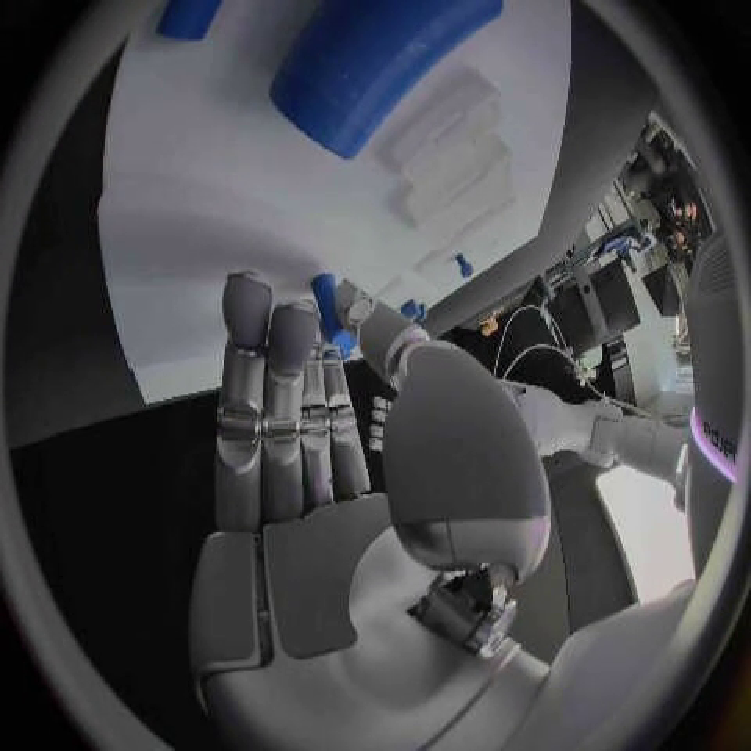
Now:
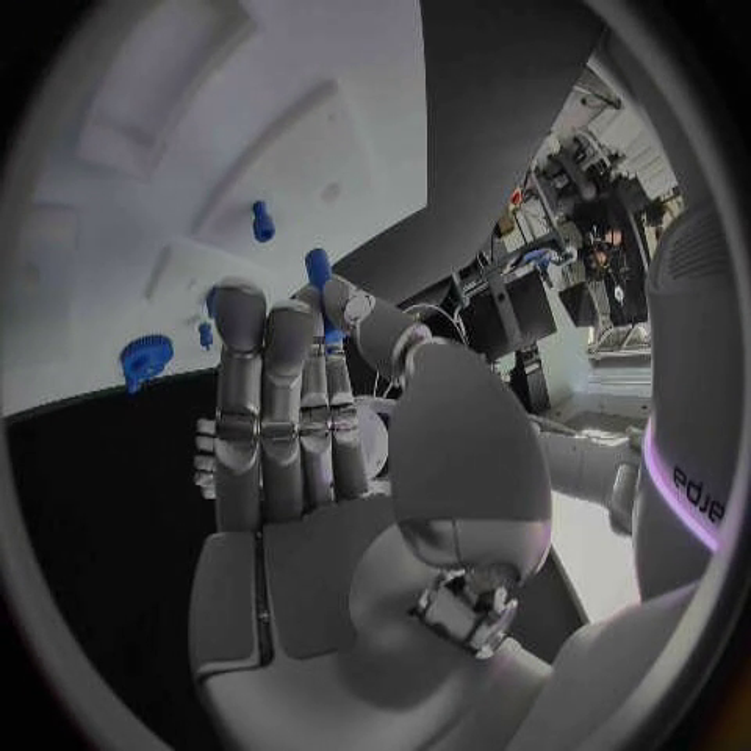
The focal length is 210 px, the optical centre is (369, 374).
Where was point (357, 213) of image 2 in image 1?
[498, 248]
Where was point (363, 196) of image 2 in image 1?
[505, 239]
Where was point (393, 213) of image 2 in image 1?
[516, 244]
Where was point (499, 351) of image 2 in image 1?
[586, 345]
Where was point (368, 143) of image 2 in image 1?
[517, 214]
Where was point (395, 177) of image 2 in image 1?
[524, 226]
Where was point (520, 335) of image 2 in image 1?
[606, 328]
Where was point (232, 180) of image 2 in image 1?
[453, 238]
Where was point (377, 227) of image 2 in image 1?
[505, 253]
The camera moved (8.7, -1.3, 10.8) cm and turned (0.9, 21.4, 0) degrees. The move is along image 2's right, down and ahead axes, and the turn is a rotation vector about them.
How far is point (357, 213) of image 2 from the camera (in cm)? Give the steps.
Same point in image 1: (498, 248)
Lens distortion: too large to triangulate
Estimated depth ≈ 17.1 cm
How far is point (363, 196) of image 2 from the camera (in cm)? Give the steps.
Same point in image 1: (505, 239)
Lens distortion: too large to triangulate
Estimated depth ≈ 15.3 cm
